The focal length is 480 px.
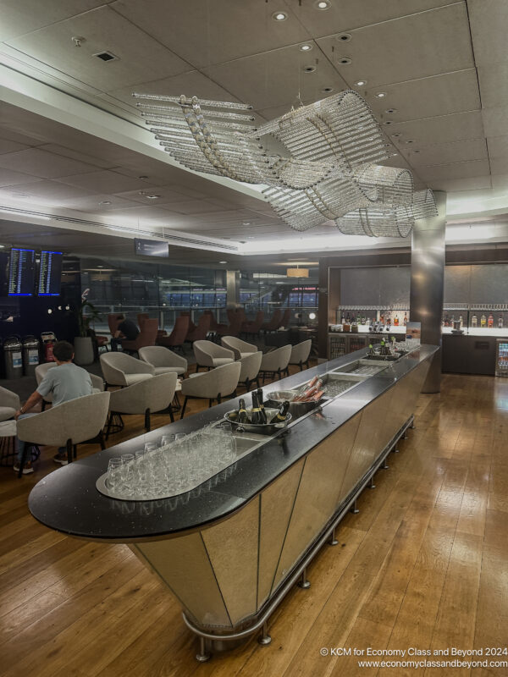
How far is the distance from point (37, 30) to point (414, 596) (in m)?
4.28

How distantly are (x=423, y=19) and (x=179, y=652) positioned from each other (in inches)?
153

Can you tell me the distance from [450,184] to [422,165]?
4.54 ft

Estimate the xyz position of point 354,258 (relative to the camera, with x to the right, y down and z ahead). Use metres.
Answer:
(2.52, -2.01, 12.08)

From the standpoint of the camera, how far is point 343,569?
3.11 m

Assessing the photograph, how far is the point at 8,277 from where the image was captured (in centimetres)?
1002

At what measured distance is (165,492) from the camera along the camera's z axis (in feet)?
6.60

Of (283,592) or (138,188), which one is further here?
(138,188)

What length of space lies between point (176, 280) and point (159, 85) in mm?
12654

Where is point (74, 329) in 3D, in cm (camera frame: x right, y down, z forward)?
(-471, -23, 1258)

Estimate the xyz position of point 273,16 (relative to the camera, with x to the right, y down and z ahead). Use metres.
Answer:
(0.12, -2.00, 2.98)

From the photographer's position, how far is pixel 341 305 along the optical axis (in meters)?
12.7

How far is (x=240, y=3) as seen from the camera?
9.32 ft

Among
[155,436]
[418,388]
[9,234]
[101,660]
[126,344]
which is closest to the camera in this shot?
[101,660]

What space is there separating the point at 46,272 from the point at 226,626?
399 inches

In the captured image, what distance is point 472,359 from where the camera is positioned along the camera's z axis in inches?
417

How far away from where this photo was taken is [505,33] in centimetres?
319

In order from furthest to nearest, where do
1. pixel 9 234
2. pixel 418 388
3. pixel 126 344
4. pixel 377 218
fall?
pixel 126 344 > pixel 9 234 > pixel 418 388 > pixel 377 218

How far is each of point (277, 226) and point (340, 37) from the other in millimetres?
7142

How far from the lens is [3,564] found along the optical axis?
3162 mm

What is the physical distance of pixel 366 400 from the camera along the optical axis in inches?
142

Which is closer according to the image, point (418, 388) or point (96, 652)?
point (96, 652)
